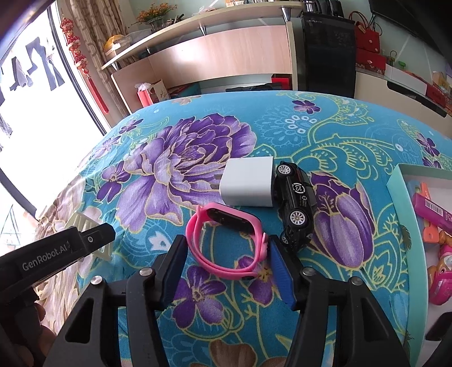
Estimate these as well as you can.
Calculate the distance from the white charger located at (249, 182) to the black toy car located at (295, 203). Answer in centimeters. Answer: approx. 4.0 centimeters
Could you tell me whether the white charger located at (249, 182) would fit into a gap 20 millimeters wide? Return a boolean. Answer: false
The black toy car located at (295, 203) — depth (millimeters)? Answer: approx. 109 millimeters
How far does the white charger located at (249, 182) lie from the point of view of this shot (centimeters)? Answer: approx. 13.2 centimeters
